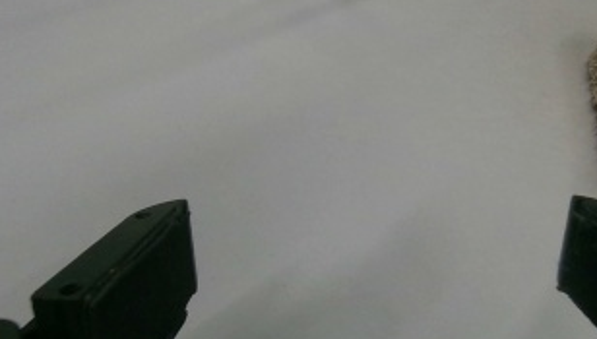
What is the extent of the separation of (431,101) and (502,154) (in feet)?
0.129

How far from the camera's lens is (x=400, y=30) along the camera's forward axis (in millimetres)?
221

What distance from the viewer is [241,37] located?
21.0 centimetres

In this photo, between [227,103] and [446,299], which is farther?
[227,103]

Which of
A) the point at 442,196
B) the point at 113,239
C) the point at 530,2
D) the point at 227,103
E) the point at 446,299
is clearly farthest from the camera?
the point at 530,2

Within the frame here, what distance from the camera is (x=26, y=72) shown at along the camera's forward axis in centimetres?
18.8

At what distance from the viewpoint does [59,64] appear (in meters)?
0.193

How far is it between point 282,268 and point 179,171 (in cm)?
5.5

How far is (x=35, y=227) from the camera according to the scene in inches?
5.63

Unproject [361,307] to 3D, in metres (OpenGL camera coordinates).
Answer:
(0.020, -0.043, -0.128)

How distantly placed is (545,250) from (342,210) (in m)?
0.074

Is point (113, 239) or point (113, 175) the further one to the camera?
point (113, 175)

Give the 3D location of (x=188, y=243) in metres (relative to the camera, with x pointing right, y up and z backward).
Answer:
(-0.022, -0.015, -0.088)

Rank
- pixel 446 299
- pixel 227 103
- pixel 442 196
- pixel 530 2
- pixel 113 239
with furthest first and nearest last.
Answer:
pixel 530 2 > pixel 227 103 > pixel 442 196 > pixel 446 299 > pixel 113 239

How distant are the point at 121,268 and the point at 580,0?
29.6 cm

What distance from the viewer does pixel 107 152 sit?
164 millimetres

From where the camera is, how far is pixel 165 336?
0.256 feet

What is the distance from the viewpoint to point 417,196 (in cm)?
15.5

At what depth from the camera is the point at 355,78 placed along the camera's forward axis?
0.641 ft

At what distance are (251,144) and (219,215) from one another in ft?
0.112

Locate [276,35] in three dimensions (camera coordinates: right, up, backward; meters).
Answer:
(-0.010, 0.066, -0.213)

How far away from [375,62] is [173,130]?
0.098 meters

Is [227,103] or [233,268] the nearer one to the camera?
[233,268]
